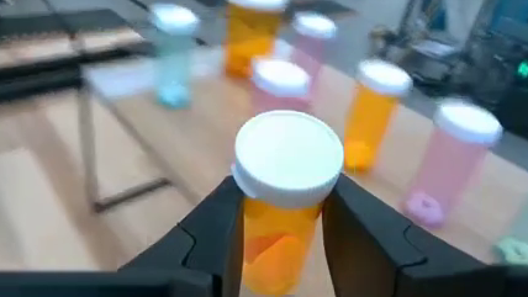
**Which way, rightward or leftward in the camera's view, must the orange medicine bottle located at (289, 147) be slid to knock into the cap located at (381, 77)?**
rightward

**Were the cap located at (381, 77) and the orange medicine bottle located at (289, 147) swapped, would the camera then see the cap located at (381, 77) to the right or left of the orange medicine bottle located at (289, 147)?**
left

